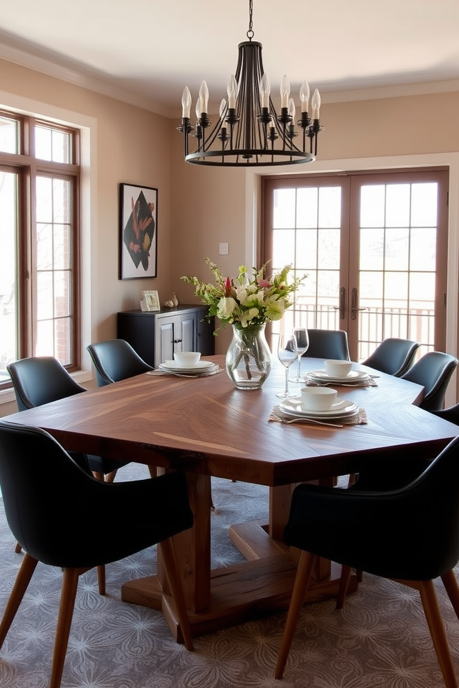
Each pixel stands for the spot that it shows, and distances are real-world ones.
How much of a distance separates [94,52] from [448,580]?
3918 millimetres

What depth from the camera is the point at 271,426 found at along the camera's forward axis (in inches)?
87.7

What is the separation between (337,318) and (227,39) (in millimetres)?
2553

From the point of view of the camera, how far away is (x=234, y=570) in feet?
8.44

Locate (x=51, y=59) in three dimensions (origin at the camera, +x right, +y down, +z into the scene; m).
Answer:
(-1.26, -2.01, 4.42)

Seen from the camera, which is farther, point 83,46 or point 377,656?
point 83,46

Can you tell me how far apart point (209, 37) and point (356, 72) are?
130 centimetres

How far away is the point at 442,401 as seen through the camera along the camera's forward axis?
10.3ft

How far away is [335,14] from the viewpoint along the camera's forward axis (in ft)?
11.7

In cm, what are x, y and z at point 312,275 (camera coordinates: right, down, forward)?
(75, -62, 573)

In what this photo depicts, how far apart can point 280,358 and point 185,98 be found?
1.16 metres

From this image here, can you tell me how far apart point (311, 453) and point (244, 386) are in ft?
2.99

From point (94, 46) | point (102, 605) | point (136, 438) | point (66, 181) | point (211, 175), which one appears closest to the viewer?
point (136, 438)

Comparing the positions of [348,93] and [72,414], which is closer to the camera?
[72,414]

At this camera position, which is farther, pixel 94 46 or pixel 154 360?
pixel 154 360

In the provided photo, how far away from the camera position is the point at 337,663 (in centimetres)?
212

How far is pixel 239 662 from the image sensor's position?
213cm

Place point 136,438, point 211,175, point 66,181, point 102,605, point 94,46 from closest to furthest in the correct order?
1. point 136,438
2. point 102,605
3. point 94,46
4. point 66,181
5. point 211,175

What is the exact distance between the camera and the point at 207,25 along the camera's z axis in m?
3.79

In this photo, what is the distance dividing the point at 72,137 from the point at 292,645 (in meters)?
4.10

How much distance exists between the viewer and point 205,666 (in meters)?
2.11

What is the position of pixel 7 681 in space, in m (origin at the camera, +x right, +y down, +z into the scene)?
(-0.69, 1.04, 2.05)

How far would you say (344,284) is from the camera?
18.3 feet
